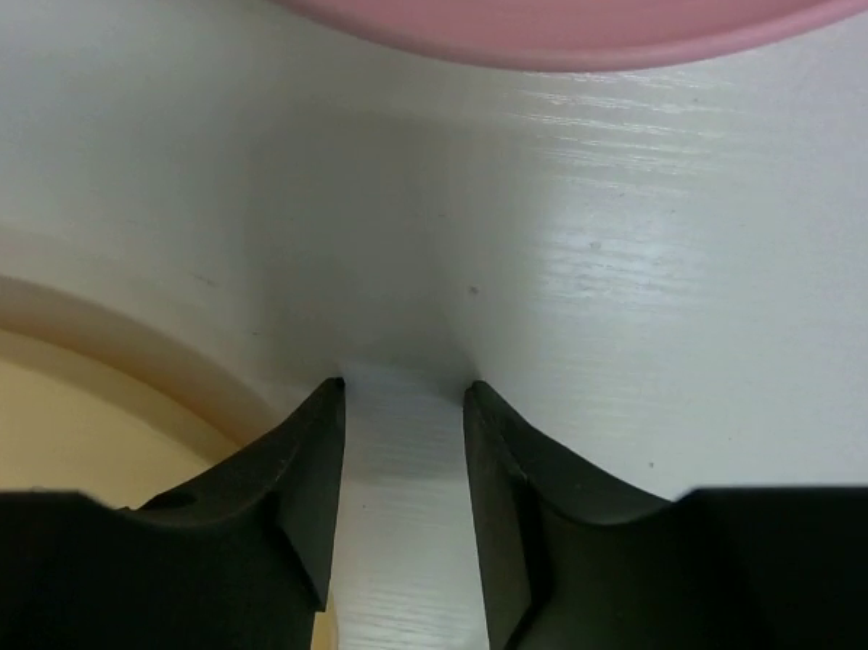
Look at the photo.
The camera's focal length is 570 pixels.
Operator: how far till the fingertips are even with the pink plate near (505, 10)
Robot: 0.020 meters
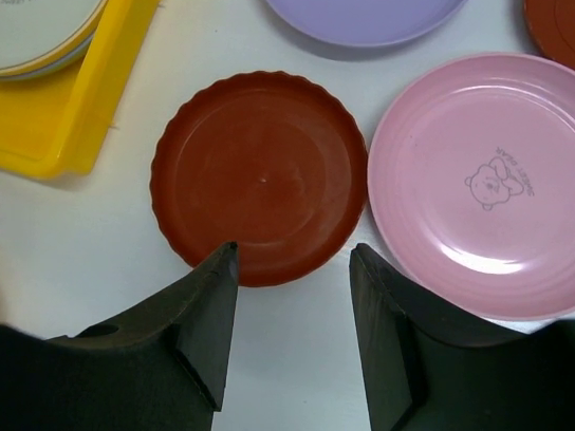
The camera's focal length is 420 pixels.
Operator: how far till the fingertips are even with the yellow bin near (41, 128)
Robot: 0.203 meters
